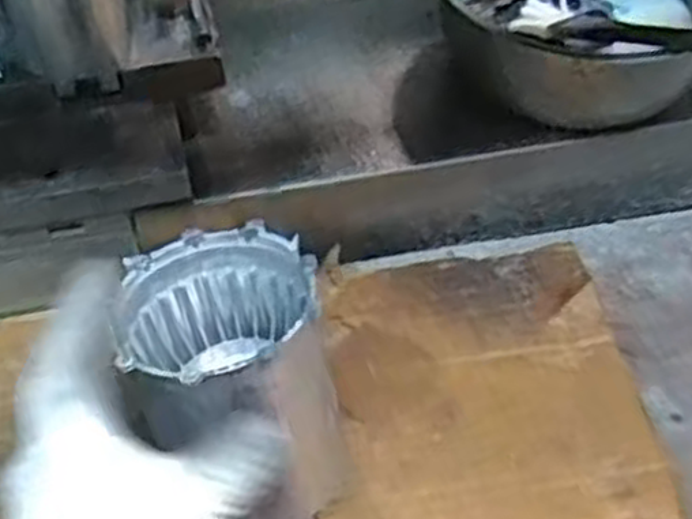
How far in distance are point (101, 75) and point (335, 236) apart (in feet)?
0.567

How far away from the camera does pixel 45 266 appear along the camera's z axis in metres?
0.539

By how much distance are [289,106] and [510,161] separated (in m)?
0.139

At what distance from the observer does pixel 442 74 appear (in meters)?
0.629

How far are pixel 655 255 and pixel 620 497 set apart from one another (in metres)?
0.175

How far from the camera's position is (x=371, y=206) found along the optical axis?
1.993ft

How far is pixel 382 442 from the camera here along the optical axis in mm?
512

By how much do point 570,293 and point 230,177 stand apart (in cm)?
20.9

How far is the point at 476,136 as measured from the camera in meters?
0.611

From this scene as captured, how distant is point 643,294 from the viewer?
582 mm

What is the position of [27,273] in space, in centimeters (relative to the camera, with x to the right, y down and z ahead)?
(-17.4, 0.8, 54.1)

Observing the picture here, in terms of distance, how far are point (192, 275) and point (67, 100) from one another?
13.4cm

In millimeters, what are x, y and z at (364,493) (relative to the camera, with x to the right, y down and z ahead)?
(9, 117, 494)

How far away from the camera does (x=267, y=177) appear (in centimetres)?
58.2

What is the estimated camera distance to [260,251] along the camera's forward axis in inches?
18.44

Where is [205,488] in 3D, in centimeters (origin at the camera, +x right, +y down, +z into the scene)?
(-5.6, 9.1, 39.3)

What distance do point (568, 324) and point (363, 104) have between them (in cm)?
18.5

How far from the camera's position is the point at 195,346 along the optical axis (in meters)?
0.485

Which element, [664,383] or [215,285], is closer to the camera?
[215,285]
